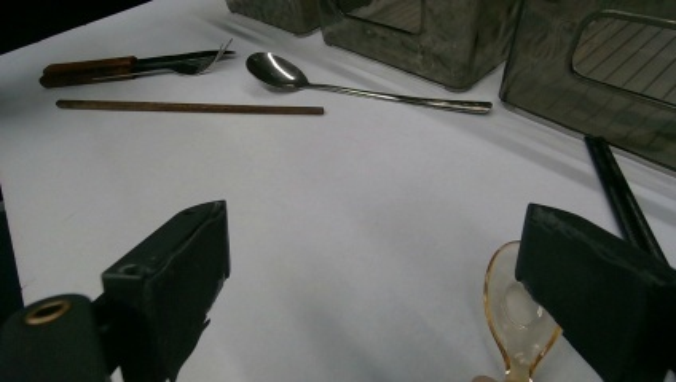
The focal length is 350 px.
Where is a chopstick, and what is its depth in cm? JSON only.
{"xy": [632, 222], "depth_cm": 14.7}
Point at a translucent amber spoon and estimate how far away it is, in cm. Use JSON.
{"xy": [525, 328], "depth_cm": 12.8}
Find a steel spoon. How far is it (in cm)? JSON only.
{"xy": [268, 67], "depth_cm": 26.5}
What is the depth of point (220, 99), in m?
0.28
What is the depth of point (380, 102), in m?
0.24
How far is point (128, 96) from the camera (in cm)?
30.7
